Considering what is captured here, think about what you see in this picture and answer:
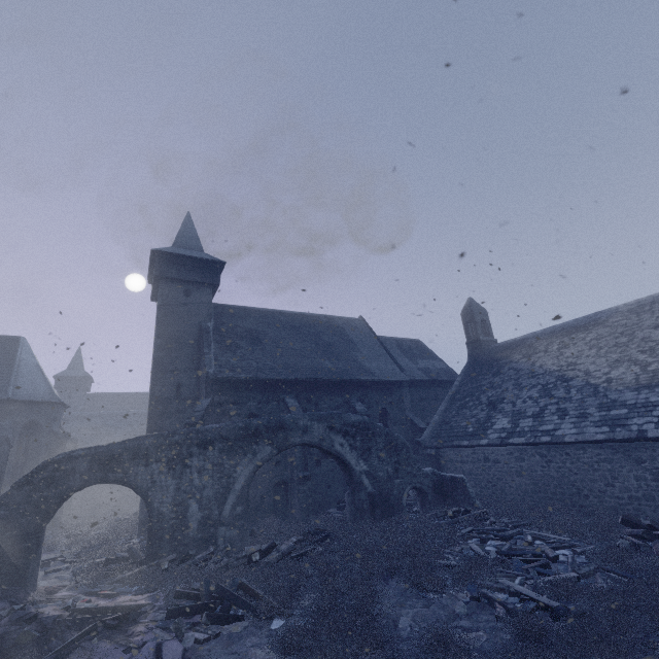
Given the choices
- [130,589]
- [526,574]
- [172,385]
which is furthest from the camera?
[172,385]

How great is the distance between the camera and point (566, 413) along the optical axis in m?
14.3

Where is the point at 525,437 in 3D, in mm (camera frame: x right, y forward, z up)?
(8855, 14875, -4858)

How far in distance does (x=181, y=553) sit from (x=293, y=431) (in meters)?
5.42

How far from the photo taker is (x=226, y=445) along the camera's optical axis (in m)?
12.5

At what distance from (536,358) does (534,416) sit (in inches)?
182

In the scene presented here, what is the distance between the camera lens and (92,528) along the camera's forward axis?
19109 mm

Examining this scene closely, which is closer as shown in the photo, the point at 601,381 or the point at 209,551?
the point at 209,551

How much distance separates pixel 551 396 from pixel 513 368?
4.11 meters

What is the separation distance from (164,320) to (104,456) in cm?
975

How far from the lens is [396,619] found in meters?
6.81

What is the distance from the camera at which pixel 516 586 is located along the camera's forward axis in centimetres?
739

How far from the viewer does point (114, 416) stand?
3803cm

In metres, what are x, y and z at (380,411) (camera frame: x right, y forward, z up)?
(3.35, 21.67, -5.38)

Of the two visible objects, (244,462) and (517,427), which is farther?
(517,427)

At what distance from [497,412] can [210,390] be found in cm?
1509

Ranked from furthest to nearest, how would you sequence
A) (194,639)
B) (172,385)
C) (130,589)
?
(172,385) > (130,589) > (194,639)

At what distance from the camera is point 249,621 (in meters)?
7.14

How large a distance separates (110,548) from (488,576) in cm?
1424

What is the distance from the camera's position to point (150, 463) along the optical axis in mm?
11359

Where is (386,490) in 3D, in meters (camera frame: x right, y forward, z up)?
(2.52, 14.52, -7.10)

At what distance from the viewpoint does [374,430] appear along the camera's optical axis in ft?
49.8
